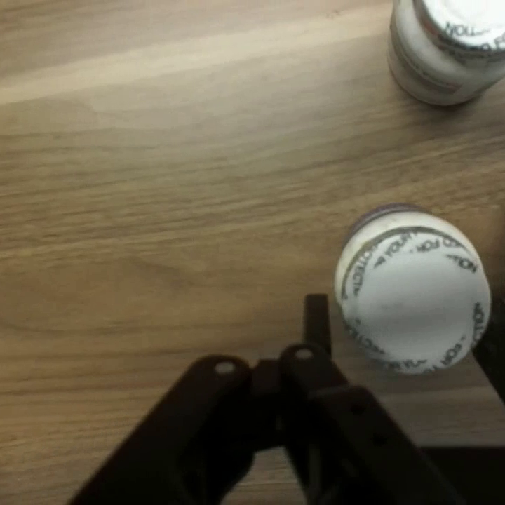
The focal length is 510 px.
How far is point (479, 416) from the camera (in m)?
0.226
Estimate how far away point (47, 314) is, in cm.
24.0
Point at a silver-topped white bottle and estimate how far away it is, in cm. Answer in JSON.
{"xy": [420, 299], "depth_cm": 14.2}
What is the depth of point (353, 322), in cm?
14.6
